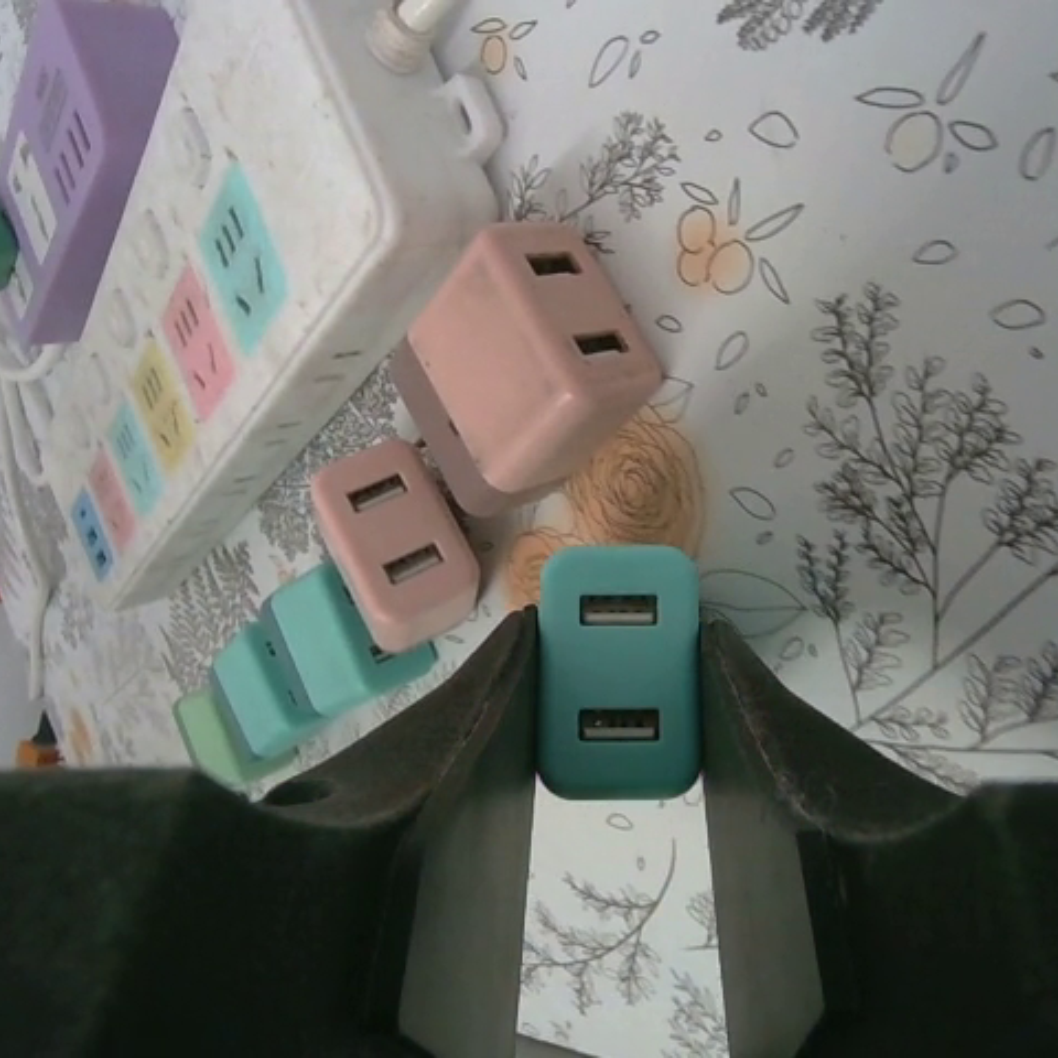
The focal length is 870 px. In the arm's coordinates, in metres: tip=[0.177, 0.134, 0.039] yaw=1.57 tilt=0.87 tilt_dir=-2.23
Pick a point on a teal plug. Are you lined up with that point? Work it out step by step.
Teal plug: pixel (618, 702)
Where the gripper would land if lowered vertically: (730, 582)
Gap right in the image ~ 0.010 m, after correcting for the viewing angle (in raw pixels, the point is left of the landing spot)
Gap up in the image ~ -0.003 m
Image right, in the arm's axes = (cos(yaw), sin(yaw)) = (cos(1.57), sin(1.57)) = (0.001, 1.000)
Image up, in the arm's axes = (-sin(yaw), cos(yaw)) = (-1.000, 0.001)
Move = gap right * image right + gap up * image up = 0.010 * (0.001, 1.000) + (-0.003) * (-1.000, 0.001) = (0.003, 0.010) m
New position = tip + move = (0.177, 0.134) + (0.003, 0.010) = (0.180, 0.144) m
Distance to move = sqrt(0.003**2 + 0.010**2) = 0.010 m
Lined up (within 0.02 m)? 0.010 < 0.02, so yes
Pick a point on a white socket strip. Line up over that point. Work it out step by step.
White socket strip: pixel (188, 287)
Where the gripper would land if lowered vertically: (730, 582)
Gap right in the image ~ -0.157 m
Gap up in the image ~ 0.046 m
Image right, in the arm's axes = (cos(yaw), sin(yaw)) = (cos(1.57), sin(1.57)) = (0.001, 1.000)
Image up, in the arm's axes = (-sin(yaw), cos(yaw)) = (-1.000, 0.001)
Move = gap right * image right + gap up * image up = -0.157 * (0.001, 1.000) + 0.046 * (-1.000, 0.001) = (-0.046, -0.157) m
New position = tip + move = (0.177, 0.134) + (-0.046, -0.157) = (0.131, -0.023) m
Distance to move = sqrt((-0.046)**2 + (-0.157)**2) = 0.164 m
Lined up before the move (within 0.02 m)? 0.164 >= 0.02, so no
